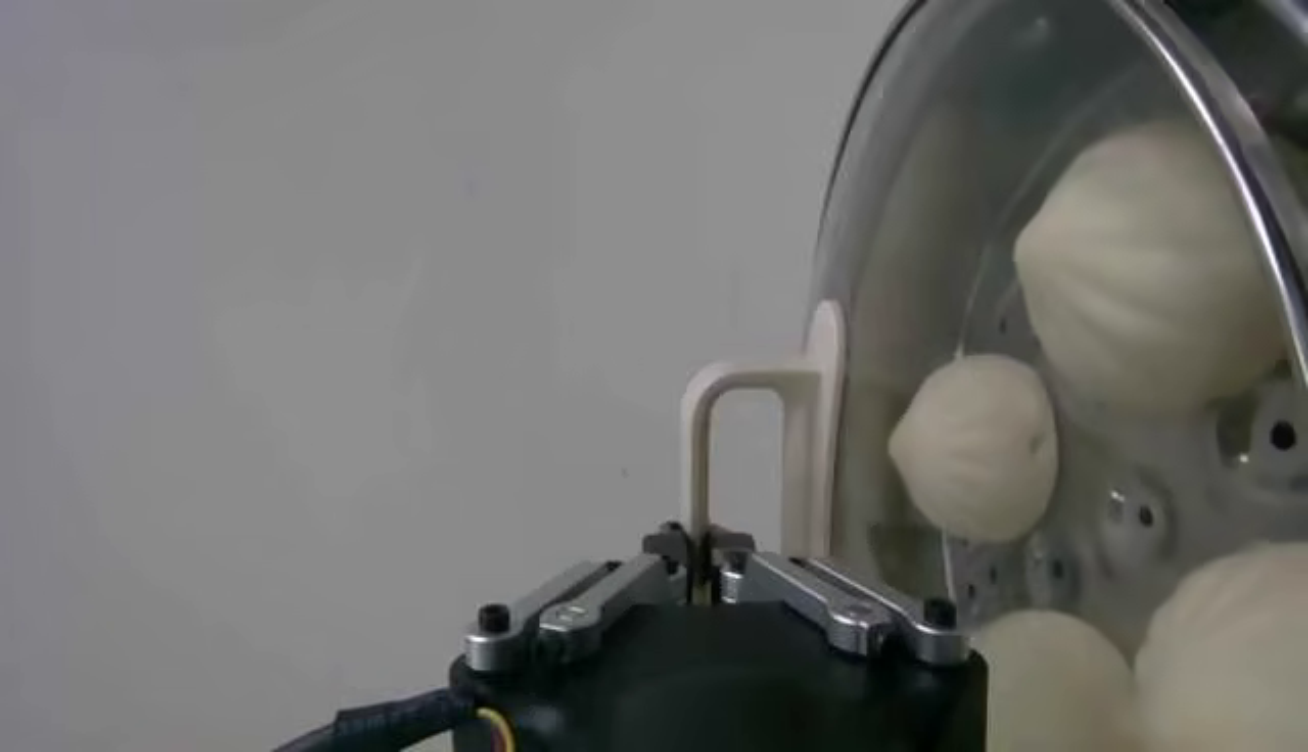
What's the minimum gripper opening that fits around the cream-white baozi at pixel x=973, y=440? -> 2.4 inches.
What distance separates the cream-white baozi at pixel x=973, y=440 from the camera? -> 10.1 inches.
